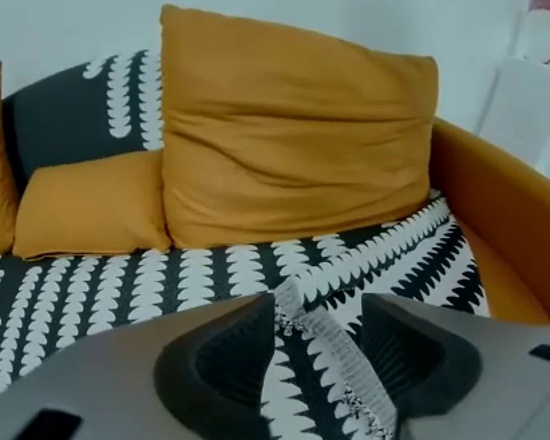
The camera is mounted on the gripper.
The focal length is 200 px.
**How far is the largest @ (289, 137) from me, looking through this camera? (Unit: centimeters) Format: JSON**
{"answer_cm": 25.0}

**How far is the spot at (347, 375) from me, looking through this camera? (Unit: centimeters) Format: JSON**
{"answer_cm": 16.6}

**How far is the spot at (256, 364) from me, looking through this camera? (Unit: centimeters) Format: JSON**
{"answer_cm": 9.3}

**How far is the spot at (186, 115) from me, looking through this camera? (Unit: centimeters) Format: JSON**
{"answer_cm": 24.2}

